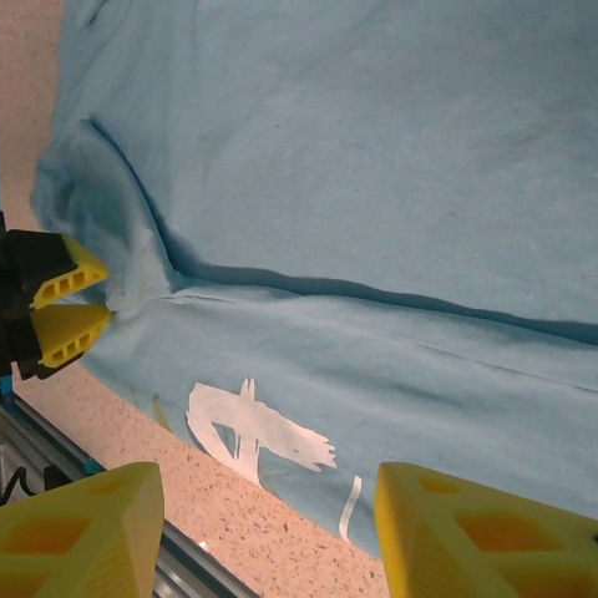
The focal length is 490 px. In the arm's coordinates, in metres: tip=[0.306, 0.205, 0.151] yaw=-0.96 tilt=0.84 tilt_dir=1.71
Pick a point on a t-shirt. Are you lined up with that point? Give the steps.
T-shirt: pixel (384, 187)
Going straight down, the gripper lands at: (519, 360)
Gap right in the image ≈ -0.062 m
Gap up in the image ≈ 0.072 m
Image right, in the arm's axes = (cos(yaw), sin(yaw)) = (cos(-0.96), sin(-0.96)) = (0.574, -0.819)
Image up, in the arm's axes = (-sin(yaw), cos(yaw)) = (0.819, 0.574)
Move = gap right * image right + gap up * image up = -0.062 * (0.574, -0.819) + 0.072 * (0.819, 0.574) = (0.023, 0.092) m
Goal = tip + move = (0.306, 0.205) + (0.023, 0.092) = (0.329, 0.297) m
Length of the move = sqrt(0.023^2 + 0.092^2) = 0.095 m
Lined up (within 0.02 m)? 0.095 >= 0.02, so no
